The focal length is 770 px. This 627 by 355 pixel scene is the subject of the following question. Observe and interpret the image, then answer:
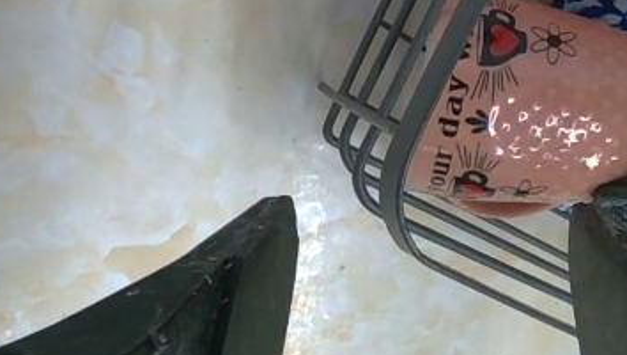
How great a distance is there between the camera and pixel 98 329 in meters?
0.09

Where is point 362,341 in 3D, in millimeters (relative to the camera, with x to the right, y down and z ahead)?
(21, 68, 325)

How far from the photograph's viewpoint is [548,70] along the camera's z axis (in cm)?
21.6

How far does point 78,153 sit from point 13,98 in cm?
2.7

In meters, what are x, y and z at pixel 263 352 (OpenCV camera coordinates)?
(-0.007, 0.027, 0.126)

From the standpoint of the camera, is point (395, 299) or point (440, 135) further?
point (395, 299)

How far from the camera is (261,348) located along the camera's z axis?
0.12 metres

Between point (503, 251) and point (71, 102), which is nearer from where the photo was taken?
point (71, 102)

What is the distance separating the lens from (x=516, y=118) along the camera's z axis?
21.7 centimetres

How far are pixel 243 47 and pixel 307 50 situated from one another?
24 millimetres

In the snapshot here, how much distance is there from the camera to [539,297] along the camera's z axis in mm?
357

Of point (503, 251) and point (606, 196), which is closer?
point (606, 196)

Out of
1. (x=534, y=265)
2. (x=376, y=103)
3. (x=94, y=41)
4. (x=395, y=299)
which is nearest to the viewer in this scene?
(x=94, y=41)

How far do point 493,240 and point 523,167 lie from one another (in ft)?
0.40

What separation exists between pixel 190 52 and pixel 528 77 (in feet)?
0.40

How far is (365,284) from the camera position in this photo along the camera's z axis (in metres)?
0.32

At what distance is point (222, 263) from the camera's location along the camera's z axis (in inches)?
4.34

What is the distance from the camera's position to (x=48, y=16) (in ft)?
0.84

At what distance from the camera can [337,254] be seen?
12.32 inches

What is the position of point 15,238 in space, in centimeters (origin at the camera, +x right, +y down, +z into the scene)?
(-9.6, 1.9, 26.8)

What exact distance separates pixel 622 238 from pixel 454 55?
8.8 cm

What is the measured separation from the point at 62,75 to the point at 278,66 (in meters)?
0.07

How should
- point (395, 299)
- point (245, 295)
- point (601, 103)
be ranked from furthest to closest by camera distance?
1. point (395, 299)
2. point (601, 103)
3. point (245, 295)
